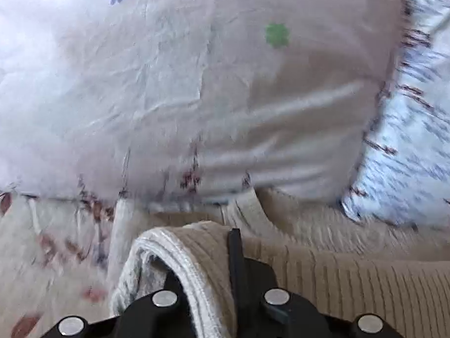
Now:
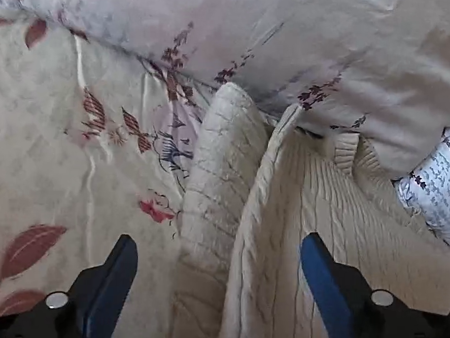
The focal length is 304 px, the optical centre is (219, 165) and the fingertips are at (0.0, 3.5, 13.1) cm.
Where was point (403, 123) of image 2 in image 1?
[291, 161]
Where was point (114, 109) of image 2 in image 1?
[59, 241]
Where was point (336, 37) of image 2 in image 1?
[171, 140]
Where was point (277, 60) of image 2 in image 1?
[145, 172]
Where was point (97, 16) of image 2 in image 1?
[33, 186]
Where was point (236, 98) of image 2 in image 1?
[124, 209]
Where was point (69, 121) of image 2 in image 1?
[35, 256]
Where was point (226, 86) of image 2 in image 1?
[118, 203]
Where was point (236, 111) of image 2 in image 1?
[125, 218]
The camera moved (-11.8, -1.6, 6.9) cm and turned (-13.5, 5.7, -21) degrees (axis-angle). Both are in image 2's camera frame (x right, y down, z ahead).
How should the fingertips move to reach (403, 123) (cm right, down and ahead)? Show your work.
Match in image 1: (291, 161)
Lens distortion: too large to triangulate
Depth ≈ 24.5 cm
Right of the camera ≈ 17.2 cm
Down from the camera ≈ -3.9 cm
Offset = (right, down, depth) − fingertips = (17.2, -3.9, 24.5) − (0.0, 3.5, 13.1) = (17.2, -7.4, 11.4) cm
Between the fingers? no
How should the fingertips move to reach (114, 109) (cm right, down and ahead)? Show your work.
Match in image 1: (59, 241)
Lens distortion: too large to triangulate
Depth ≈ 16.9 cm
Right of the camera ≈ -6.2 cm
Down from the camera ≈ -3.3 cm
Offset = (right, down, depth) − fingertips = (-6.2, -3.3, 16.9) − (0.0, 3.5, 13.1) = (-6.2, -6.8, 3.8) cm
Between the fingers? no
